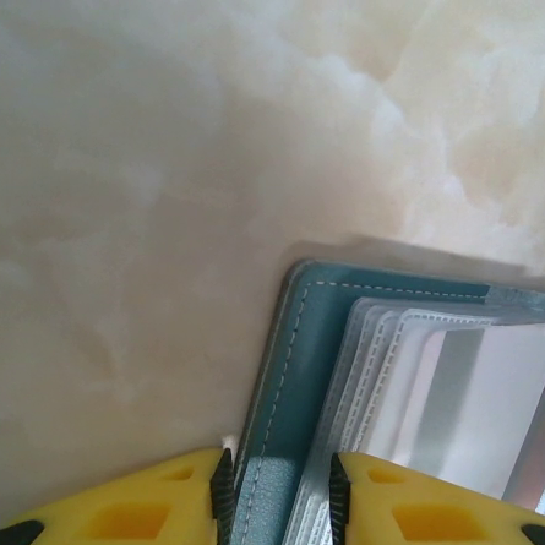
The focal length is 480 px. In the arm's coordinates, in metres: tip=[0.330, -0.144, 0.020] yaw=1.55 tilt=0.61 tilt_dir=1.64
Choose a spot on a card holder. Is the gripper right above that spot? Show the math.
Card holder: at (288, 355)
Spot straight below the gripper: (276, 469)
Gap right in the image ~ 0.004 m
Gap up in the image ~ 0.024 m
Image right, in the arm's axes = (cos(yaw), sin(yaw)) = (cos(1.55), sin(1.55)) = (0.021, 1.000)
Image up, in the arm's axes = (-sin(yaw), cos(yaw)) = (-1.000, 0.021)
Move = gap right * image right + gap up * image up = 0.004 * (0.021, 1.000) + 0.024 * (-1.000, 0.021) = (-0.024, 0.005) m
Goal = tip + move = (0.330, -0.144) + (-0.024, 0.005) = (0.306, -0.139) m
Distance to move = sqrt((-0.024)**2 + 0.005**2) = 0.025 m
Lined up (within 0.02 m)? 0.025 >= 0.02, so no
